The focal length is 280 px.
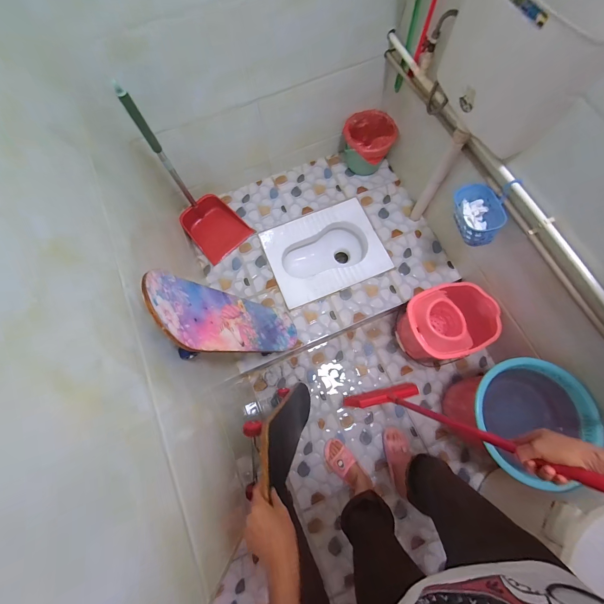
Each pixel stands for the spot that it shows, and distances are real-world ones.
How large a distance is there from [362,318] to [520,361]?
0.60m

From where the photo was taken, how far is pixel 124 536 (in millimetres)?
319

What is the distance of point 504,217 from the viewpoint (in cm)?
94.6

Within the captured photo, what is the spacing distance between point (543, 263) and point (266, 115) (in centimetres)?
127.0

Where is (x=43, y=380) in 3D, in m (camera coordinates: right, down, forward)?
(-0.281, 0.085, 0.307)

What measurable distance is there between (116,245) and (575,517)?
128.3 centimetres

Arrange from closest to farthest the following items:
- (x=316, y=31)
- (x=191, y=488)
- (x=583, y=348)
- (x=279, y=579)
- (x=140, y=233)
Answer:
(x=279, y=579) < (x=191, y=488) < (x=140, y=233) < (x=583, y=348) < (x=316, y=31)

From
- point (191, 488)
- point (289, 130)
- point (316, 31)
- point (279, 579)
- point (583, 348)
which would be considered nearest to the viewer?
point (279, 579)

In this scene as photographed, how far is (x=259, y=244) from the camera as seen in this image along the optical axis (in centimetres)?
135.3

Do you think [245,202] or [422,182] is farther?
[245,202]

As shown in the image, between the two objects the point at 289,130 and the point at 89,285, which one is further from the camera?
the point at 289,130

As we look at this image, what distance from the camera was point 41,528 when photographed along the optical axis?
243 millimetres

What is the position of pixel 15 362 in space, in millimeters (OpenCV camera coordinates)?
(-290, 61, 285)

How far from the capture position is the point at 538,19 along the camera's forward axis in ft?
1.86

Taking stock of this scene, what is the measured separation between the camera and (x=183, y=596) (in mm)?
368

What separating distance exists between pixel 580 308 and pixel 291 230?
1.10 metres

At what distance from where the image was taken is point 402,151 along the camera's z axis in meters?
1.35

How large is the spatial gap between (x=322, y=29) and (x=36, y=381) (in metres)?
1.45

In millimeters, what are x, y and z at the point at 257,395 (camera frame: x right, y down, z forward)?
(-206, 435, 1313)

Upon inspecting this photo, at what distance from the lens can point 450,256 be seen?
133.4cm

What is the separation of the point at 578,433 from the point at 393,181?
1247 millimetres

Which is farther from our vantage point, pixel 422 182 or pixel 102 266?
pixel 422 182

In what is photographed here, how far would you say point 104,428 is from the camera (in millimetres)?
360
